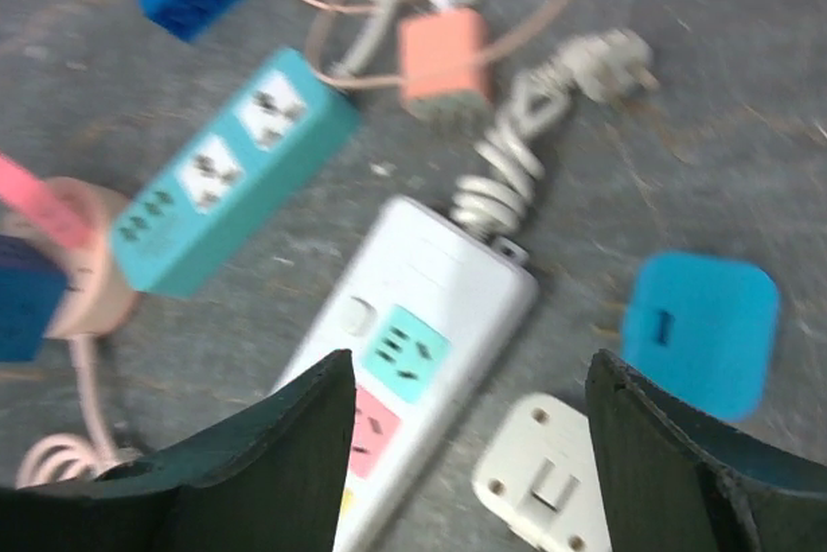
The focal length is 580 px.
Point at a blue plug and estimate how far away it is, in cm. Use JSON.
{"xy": [699, 321], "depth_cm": 23.8}
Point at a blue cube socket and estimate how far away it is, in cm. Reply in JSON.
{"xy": [284, 125], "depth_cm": 30.4}
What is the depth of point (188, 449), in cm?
8.6
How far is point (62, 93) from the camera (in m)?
0.411
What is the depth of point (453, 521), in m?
0.280
